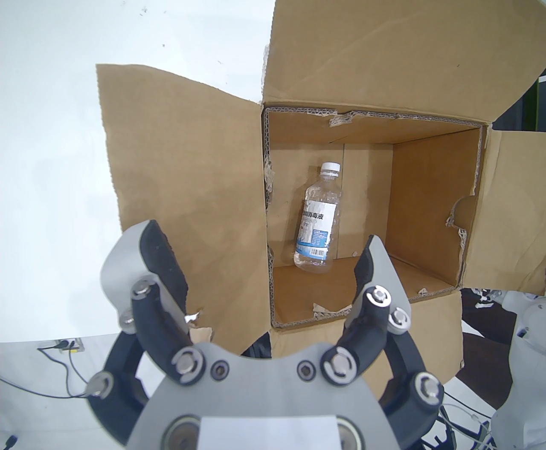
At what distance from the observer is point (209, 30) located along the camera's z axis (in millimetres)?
284

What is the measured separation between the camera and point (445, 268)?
0.304 m

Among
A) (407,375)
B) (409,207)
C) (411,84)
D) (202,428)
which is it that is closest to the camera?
(202,428)

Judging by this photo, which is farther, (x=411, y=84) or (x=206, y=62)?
(x=206, y=62)

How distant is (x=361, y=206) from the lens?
0.395 m

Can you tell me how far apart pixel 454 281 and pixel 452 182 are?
149mm

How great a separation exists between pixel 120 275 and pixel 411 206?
1.413 ft

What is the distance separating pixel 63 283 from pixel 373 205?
570mm

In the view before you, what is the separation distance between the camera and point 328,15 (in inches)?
4.93

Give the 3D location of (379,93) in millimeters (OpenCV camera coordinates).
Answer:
(108, -125, 183)

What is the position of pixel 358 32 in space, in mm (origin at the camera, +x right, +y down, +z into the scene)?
(68, -141, 136)

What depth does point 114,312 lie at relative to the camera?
341mm

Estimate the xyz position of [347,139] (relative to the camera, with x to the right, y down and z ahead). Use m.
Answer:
(0.132, -0.140, 0.321)

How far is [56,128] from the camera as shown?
0.878ft

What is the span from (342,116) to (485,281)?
32.4 cm

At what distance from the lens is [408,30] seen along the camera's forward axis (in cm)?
13.7

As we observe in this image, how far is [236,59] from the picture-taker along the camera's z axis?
0.986 feet

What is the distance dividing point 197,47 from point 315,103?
0.774 feet

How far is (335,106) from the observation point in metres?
0.191

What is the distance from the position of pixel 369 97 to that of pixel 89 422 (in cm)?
180.3

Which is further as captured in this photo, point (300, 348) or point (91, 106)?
point (91, 106)

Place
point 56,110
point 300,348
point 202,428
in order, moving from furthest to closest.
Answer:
point 56,110, point 300,348, point 202,428

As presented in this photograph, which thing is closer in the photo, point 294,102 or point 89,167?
point 294,102
